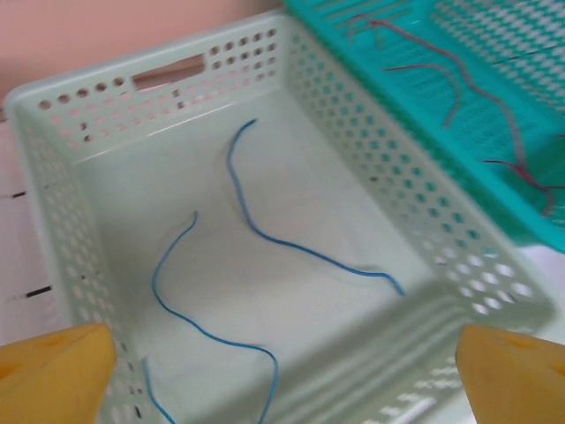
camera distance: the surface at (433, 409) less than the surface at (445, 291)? Yes
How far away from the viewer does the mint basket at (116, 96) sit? 0.303 m
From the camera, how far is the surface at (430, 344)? 0.264 m
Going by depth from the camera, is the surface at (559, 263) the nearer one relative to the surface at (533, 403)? No
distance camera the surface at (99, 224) 0.300 m
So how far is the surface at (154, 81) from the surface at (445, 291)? 0.312 m
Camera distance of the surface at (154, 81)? 0.318 m
